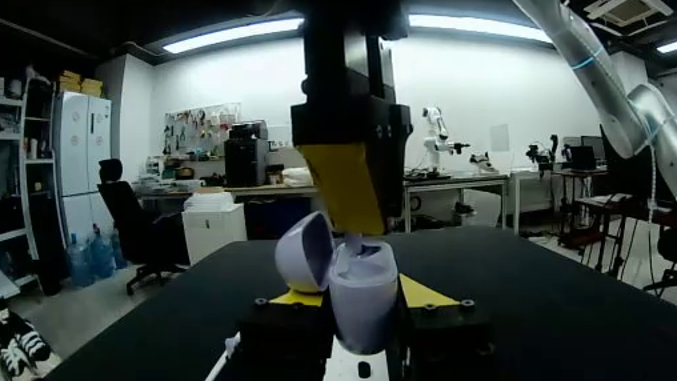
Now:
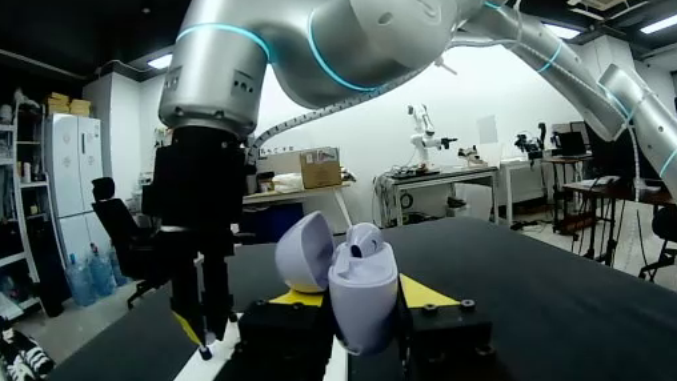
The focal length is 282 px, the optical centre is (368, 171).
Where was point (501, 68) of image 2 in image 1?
[517, 77]
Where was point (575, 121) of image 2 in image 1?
[587, 136]
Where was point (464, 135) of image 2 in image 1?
[476, 141]
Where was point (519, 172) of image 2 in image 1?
[528, 182]
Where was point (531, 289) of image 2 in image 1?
[557, 303]
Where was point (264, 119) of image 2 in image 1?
[277, 111]
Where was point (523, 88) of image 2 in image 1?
[539, 99]
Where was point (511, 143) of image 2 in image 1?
[522, 152]
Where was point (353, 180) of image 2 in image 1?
hidden
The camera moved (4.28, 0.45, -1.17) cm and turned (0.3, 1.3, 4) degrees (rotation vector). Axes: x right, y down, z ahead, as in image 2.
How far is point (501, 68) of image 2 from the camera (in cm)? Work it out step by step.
In image 1: (517, 77)
Lens distortion: too large to triangulate
Depth ≈ 326.4 cm
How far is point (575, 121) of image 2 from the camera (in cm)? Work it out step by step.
In image 1: (587, 136)
Lens distortion: too large to triangulate
Depth ≈ 332.0 cm
